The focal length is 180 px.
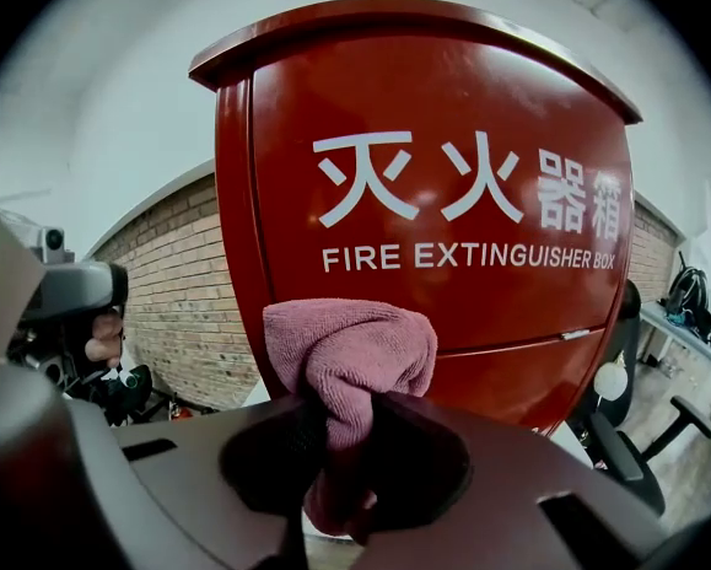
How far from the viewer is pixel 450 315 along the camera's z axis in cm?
9.6

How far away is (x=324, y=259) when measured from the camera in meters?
0.092

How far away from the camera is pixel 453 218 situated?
81 mm

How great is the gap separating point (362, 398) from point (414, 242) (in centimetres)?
7.6

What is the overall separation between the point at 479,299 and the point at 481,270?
0.016 metres

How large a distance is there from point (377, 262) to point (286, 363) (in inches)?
2.75

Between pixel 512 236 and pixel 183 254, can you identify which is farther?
pixel 183 254

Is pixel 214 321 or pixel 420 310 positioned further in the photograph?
pixel 214 321

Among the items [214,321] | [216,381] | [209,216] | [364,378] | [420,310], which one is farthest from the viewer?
[216,381]

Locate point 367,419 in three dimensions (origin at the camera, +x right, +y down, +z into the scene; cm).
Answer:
(0.6, 6.2, 7.4)

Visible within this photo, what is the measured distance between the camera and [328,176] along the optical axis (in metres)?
0.081

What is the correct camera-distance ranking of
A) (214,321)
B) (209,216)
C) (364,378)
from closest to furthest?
(364,378) < (209,216) < (214,321)

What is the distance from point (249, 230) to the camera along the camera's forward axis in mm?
91

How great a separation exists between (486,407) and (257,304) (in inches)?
7.90

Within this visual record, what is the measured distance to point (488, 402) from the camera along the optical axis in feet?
0.381

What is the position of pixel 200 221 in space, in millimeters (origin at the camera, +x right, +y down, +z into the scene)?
(-641, -273, 623)

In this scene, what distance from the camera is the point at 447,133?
70 millimetres

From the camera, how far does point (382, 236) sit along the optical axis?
87 millimetres

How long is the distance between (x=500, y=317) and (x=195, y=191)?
985 mm

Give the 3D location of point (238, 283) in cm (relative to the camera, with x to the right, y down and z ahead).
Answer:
(-6.9, -0.2, 10.0)

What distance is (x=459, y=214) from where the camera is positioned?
80mm

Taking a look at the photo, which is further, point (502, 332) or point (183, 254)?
point (183, 254)
